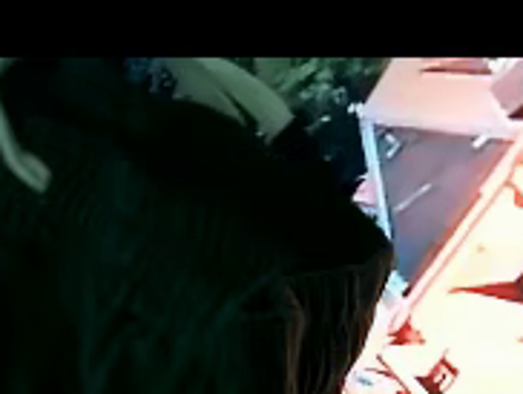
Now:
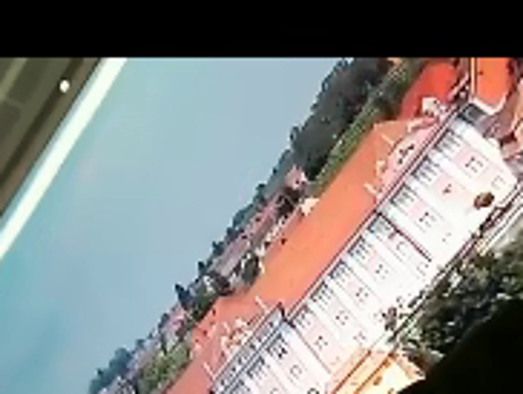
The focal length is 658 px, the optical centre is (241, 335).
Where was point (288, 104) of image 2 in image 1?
out of view
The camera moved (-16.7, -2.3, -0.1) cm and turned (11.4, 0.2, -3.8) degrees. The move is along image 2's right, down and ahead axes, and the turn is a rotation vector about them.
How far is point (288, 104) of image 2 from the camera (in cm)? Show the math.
In image 1: out of view, so can't triangulate
Estimated depth ≈ 46.0 cm
